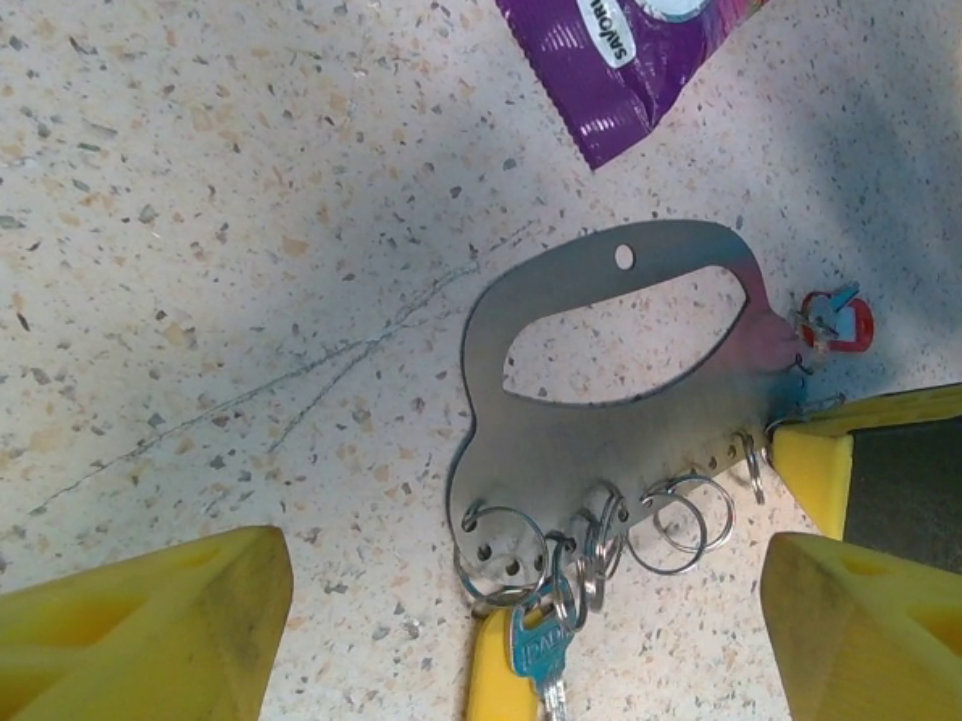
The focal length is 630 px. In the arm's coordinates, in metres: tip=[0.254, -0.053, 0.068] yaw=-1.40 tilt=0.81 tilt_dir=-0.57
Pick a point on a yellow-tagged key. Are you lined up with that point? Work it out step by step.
Yellow-tagged key: at (543, 658)
Going straight down, the gripper lands at: (374, 503)
Offset right in the image ≈ 0.043 m
Offset up in the image ≈ -0.042 m
Image right, in the arm's axes = (cos(yaw), sin(yaw)) = (cos(-1.40), sin(-1.40)) = (0.170, -0.985)
Image up, in the arm's axes = (-sin(yaw), cos(yaw)) = (0.985, 0.170)
Move = offset right · image right + offset up · image up = 0.043 · (0.170, -0.985) + (-0.042) · (0.985, 0.170) = (-0.034, -0.049) m
Goal = tip + move = (0.254, -0.053) + (-0.034, -0.049) = (0.220, -0.102) m
Length of the move = √((-0.034)² + (-0.049)²) = 0.060 m
Lined up (within 0.02 m)? 0.060 ≥ 0.02, so no
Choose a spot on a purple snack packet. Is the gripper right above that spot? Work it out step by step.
Purple snack packet: at (678, 28)
Going straight down, the gripper lands at: (374, 503)
Offset right in the image ≈ 0.075 m
Offset up in the image ≈ 0.126 m
Image right, in the arm's axes = (cos(yaw), sin(yaw)) = (cos(-1.40), sin(-1.40)) = (0.170, -0.985)
Image up, in the arm's axes = (-sin(yaw), cos(yaw)) = (0.985, 0.170)
Move = offset right · image right + offset up · image up = 0.075 · (0.170, -0.985) + 0.126 · (0.985, 0.170) = (0.137, -0.052) m
Goal = tip + move = (0.254, -0.053) + (0.137, -0.052) = (0.391, -0.105) m
Length of the move = √(0.137² + (-0.052)²) = 0.147 m
Lined up (within 0.02 m)? 0.147 ≥ 0.02, so no
